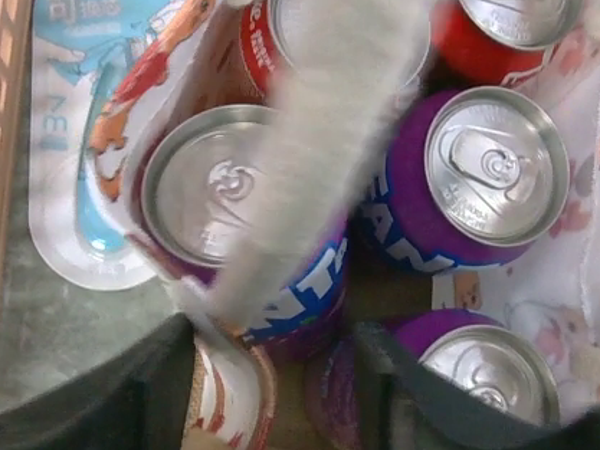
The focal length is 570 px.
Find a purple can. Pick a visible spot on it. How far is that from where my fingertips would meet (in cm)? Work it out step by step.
Where the fingertips would meet: at (284, 323), depth ≈ 14.9 cm
Purple can: at (468, 187), depth ≈ 18.1 cm
Ahead = object depth - fingertip depth = 18.1 - 14.9 = 3.2 cm
Right of the fingertips ≈ 5.8 cm
Down from the fingertips ≈ -4.0 cm
Straight-line distance = sqrt(ahead^2 + right^2 + down^2) = sqrt(3.2^2 + 5.8^2 + (-4.0)^2) = 7.7 cm
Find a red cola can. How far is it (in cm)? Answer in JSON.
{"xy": [510, 0], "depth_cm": 19.1}
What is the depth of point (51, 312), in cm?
25.4
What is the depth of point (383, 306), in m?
0.281
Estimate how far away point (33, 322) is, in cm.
25.3
